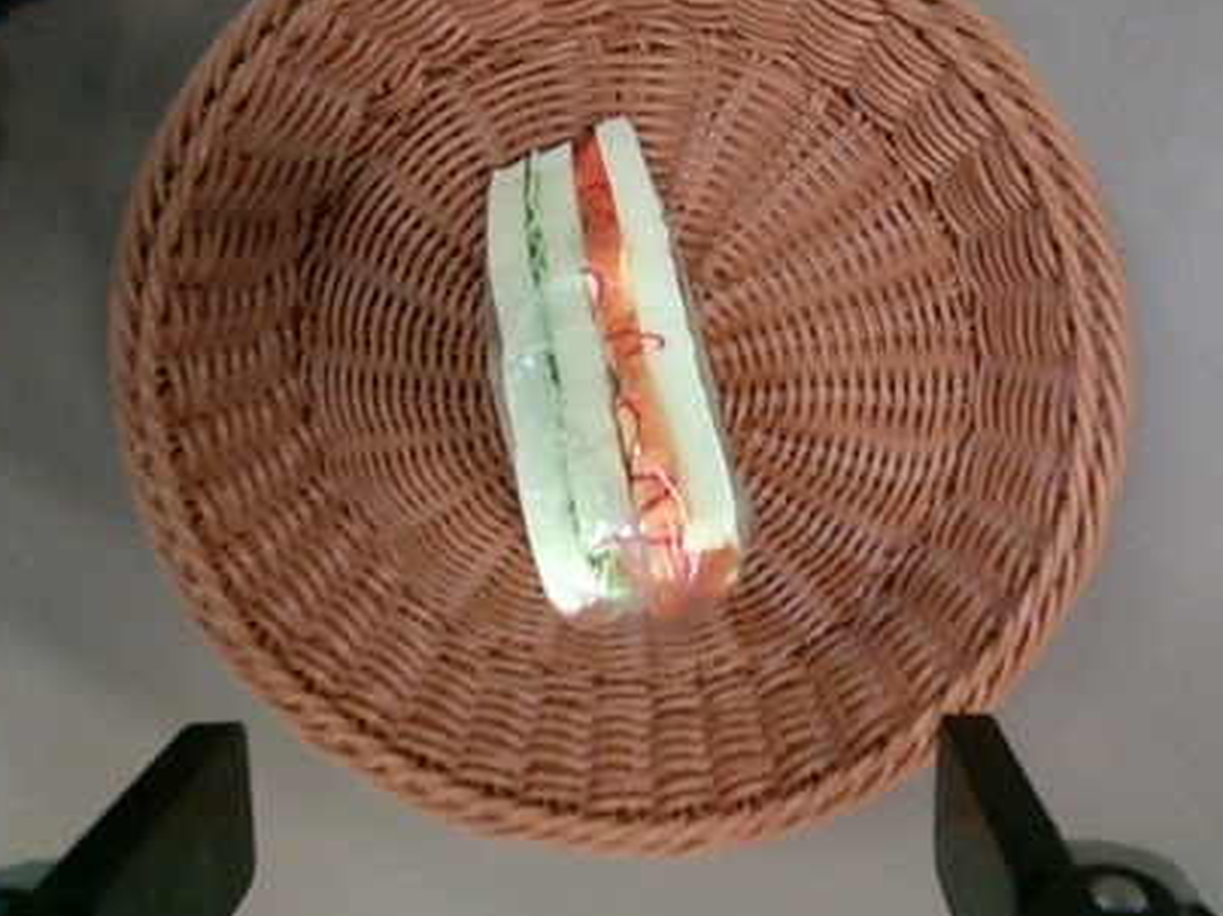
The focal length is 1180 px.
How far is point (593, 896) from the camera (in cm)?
43.6
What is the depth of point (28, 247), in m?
0.40
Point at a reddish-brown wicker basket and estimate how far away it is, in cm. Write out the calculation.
Location: (890, 222)
Edges: (121, 272), (1124, 439)
Span in pixels = √((1124 - 121)² + (439 - 272)²) = 1017 px
Real span ≈ 29.1 cm
Distance from the camera = focal length × real span / span in pixels = 1180 × 29.1 / 1017 = 33.8 cm
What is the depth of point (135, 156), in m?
0.39
